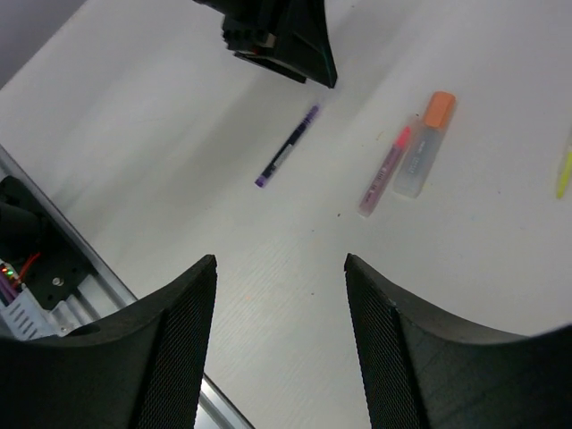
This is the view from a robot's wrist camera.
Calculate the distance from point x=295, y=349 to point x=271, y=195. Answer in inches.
6.3
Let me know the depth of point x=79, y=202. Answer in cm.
43.6
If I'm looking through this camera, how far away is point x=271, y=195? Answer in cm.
38.0
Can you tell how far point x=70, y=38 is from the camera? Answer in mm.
531
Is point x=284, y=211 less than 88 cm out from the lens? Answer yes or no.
Yes.
